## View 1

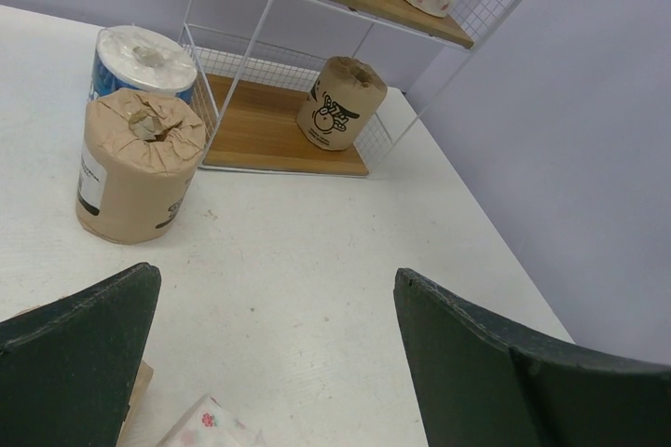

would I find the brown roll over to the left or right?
left
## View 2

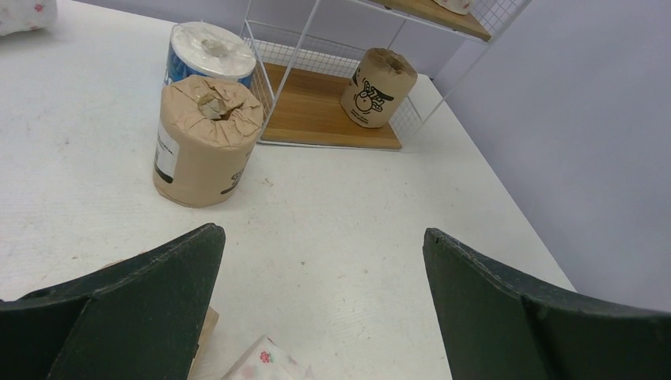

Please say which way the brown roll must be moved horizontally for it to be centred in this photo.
right
